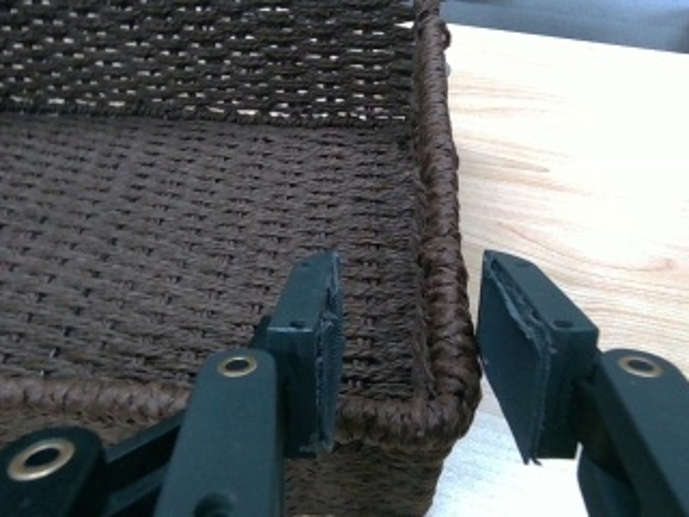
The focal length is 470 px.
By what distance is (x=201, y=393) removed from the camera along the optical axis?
65mm

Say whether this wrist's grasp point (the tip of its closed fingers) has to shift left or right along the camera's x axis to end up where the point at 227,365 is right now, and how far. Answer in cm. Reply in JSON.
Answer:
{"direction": "left", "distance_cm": 3.3}

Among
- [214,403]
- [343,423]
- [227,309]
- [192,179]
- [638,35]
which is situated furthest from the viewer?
[638,35]

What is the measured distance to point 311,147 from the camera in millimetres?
312

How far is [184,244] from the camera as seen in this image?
0.273 meters

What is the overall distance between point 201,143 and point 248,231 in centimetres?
9.0

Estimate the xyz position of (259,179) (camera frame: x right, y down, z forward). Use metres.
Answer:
(-0.053, -0.050, 0.300)

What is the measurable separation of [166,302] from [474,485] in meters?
0.173

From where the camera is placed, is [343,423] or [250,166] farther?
[250,166]

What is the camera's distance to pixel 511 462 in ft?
0.647

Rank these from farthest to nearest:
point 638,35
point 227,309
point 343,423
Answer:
point 638,35, point 227,309, point 343,423

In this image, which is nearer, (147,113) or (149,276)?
(149,276)

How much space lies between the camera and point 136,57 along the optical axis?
1.020 ft

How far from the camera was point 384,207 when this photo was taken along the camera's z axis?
276 millimetres

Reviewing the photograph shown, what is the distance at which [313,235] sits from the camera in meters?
0.268

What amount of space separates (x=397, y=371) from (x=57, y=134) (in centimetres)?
28.7

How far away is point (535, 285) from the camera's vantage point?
85mm

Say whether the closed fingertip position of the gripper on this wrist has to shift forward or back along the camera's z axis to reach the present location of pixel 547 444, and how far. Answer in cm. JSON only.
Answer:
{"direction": "back", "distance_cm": 3.5}

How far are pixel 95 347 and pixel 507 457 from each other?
7.78 inches

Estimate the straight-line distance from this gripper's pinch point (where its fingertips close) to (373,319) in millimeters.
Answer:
122

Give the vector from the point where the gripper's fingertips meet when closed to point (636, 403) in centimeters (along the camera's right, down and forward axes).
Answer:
(2.3, 1.3, -5.3)

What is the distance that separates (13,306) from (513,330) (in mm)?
259

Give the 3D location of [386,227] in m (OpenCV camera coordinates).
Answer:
(0.024, -0.018, 0.267)

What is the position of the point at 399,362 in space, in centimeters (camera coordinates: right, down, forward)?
(2.6, 4.8, 21.5)

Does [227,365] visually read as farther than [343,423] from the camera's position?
No

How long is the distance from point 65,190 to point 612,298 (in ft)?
1.081

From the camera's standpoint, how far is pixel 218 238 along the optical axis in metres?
0.274
